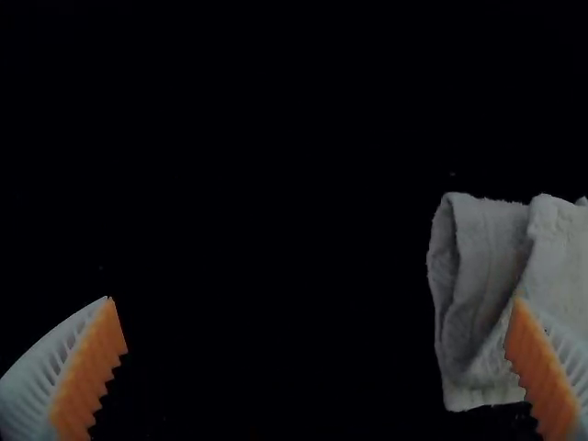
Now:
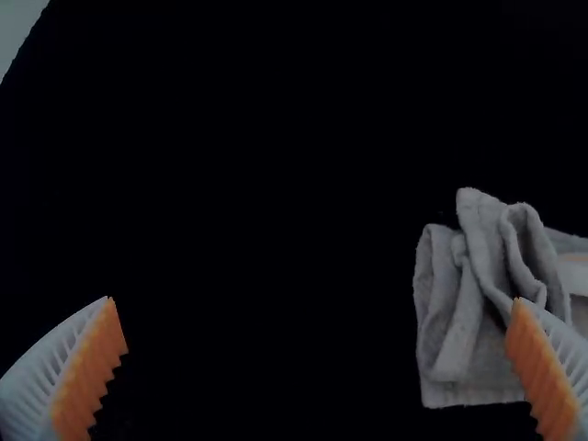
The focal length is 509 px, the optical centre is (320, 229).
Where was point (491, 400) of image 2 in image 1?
[521, 397]
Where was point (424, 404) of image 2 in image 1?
[447, 407]
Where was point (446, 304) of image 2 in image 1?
[474, 291]
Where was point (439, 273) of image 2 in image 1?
[466, 254]
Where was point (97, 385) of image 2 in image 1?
on the gripper
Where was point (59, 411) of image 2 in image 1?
on the gripper
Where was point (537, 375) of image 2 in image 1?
on the gripper
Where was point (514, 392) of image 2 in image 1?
hidden
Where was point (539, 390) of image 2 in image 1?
on the gripper
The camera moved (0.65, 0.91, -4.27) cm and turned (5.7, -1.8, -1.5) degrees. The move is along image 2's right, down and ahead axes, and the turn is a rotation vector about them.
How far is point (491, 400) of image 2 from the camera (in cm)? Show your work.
In image 1: (521, 397)
Lens distortion: too large to triangulate
Depth by eye ~ 22.3 cm
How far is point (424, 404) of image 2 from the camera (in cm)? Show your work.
In image 1: (447, 407)
Lens distortion: too large to triangulate
Depth by eye ~ 22.2 cm
